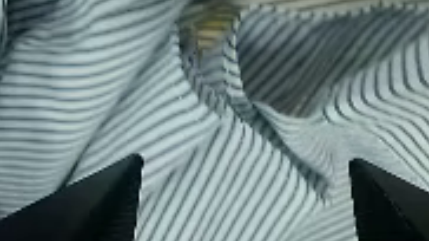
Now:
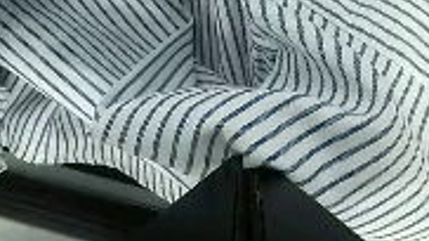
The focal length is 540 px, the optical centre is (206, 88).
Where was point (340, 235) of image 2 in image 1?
on the gripper
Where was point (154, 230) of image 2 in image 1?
on the gripper
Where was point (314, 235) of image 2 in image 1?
on the gripper
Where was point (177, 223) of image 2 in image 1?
on the gripper
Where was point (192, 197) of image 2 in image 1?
on the gripper
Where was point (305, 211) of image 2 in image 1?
on the gripper
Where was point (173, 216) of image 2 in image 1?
on the gripper
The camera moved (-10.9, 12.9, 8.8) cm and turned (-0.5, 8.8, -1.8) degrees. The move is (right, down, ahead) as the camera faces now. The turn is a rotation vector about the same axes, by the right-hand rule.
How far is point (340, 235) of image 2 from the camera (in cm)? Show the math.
Match in image 1: it moves with the camera, so can't triangulate
Depth ≈ 10.9 cm
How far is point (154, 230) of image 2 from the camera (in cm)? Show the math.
Match in image 1: it moves with the camera, so can't triangulate
Depth ≈ 11.3 cm
